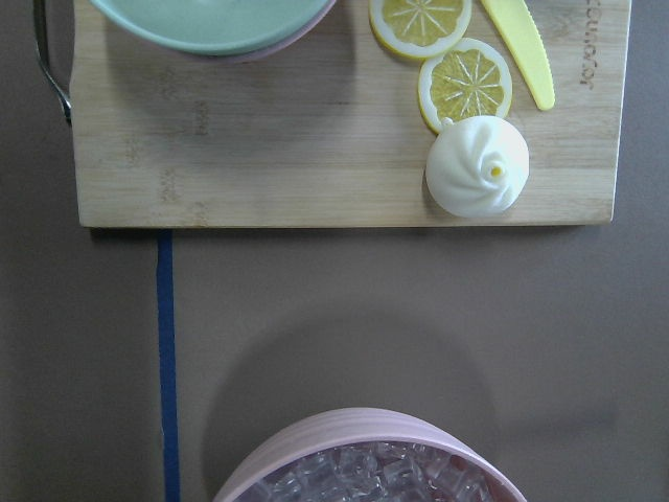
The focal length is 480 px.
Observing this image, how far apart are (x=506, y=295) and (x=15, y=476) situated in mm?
340

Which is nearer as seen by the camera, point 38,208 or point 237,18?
point 237,18

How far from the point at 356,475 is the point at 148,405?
0.454ft

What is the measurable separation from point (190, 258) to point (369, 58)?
0.530 feet

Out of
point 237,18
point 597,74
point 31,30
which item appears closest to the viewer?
point 237,18

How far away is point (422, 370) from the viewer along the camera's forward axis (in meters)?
0.324

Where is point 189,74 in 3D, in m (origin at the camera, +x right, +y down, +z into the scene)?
(-0.083, -0.099, 0.275)

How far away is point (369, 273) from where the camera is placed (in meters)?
0.310

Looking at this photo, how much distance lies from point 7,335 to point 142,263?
9.4cm

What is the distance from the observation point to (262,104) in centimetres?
28.2

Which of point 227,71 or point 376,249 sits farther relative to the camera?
point 376,249

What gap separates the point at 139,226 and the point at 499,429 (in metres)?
0.272

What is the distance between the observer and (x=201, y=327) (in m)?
0.305

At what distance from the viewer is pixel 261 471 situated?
0.757 ft

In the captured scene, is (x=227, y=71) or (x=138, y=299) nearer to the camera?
(x=227, y=71)

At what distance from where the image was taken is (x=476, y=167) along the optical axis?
265 millimetres

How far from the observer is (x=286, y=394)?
317mm

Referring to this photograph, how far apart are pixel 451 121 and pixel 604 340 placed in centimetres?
18.9

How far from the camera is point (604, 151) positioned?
0.309m

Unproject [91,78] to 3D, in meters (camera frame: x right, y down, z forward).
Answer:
(-0.136, -0.095, 0.269)

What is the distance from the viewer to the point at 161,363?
0.306 m

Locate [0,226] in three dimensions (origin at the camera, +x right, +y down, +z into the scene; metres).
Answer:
(-0.199, -0.014, 0.285)

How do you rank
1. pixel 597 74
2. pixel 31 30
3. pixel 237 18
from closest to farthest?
pixel 237 18 < pixel 31 30 < pixel 597 74
